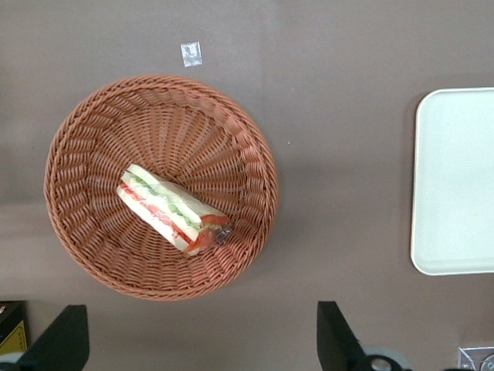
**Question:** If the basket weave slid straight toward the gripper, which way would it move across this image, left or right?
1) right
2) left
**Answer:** 1

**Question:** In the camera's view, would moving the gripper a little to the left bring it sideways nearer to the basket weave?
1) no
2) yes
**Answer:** 2

